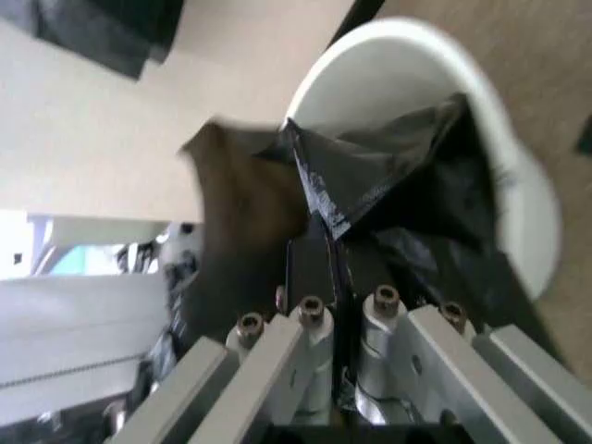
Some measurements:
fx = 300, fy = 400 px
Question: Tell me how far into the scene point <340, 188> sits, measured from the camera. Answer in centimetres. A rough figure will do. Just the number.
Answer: 13

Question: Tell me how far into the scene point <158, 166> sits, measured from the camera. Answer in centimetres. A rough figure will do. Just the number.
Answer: 69

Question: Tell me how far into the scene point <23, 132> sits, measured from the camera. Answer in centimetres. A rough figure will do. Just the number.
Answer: 53

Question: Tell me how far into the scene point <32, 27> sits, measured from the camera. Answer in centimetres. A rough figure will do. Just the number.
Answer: 36

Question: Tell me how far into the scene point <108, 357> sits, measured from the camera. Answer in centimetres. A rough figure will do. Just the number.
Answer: 122

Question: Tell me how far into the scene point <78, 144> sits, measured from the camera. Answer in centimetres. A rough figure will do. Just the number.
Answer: 58

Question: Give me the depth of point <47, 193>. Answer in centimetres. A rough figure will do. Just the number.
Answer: 64

